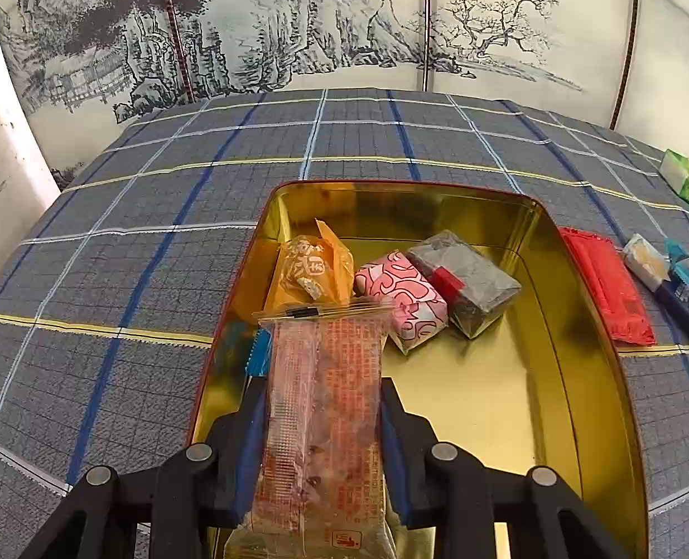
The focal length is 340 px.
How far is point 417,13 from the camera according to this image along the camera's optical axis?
0.52 m

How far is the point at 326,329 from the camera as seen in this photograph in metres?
0.12

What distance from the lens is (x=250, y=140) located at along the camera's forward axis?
38.2cm

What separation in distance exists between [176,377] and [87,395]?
66 millimetres

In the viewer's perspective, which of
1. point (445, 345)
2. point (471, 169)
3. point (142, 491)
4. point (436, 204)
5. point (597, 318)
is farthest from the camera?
point (471, 169)

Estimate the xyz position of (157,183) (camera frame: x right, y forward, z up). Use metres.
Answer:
(-0.203, 0.326, 0.109)

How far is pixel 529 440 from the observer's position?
0.472 ft

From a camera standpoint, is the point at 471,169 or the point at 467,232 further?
the point at 471,169

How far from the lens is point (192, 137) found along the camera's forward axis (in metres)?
0.41

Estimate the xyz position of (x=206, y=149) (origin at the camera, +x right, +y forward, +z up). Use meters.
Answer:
(-0.166, 0.374, 0.161)

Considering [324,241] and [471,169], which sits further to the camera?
[471,169]

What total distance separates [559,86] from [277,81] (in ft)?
2.04

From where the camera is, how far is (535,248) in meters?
0.21

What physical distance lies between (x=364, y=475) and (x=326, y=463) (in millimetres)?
13

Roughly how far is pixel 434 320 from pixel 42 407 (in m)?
0.25

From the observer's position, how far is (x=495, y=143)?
37.8 centimetres

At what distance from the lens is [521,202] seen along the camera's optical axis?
0.668 ft

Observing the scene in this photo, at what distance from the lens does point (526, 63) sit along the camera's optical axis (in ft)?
1.82

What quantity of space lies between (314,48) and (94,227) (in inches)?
21.19

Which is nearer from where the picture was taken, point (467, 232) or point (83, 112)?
point (467, 232)

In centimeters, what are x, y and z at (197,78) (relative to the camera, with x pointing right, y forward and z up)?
(-29.9, 58.8, 43.1)

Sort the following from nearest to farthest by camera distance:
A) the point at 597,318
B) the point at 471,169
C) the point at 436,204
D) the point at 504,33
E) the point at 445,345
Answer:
the point at 597,318
the point at 445,345
the point at 436,204
the point at 471,169
the point at 504,33

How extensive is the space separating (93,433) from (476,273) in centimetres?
23.9
